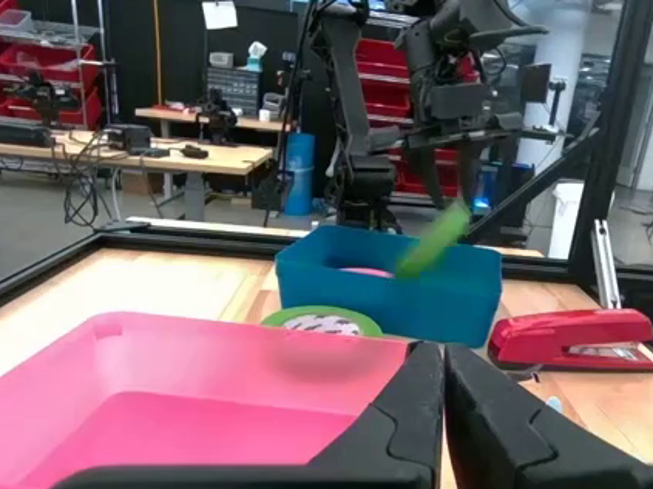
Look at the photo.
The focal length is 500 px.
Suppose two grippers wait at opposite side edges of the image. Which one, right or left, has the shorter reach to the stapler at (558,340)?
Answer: Right
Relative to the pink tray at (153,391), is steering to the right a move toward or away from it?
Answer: Away from
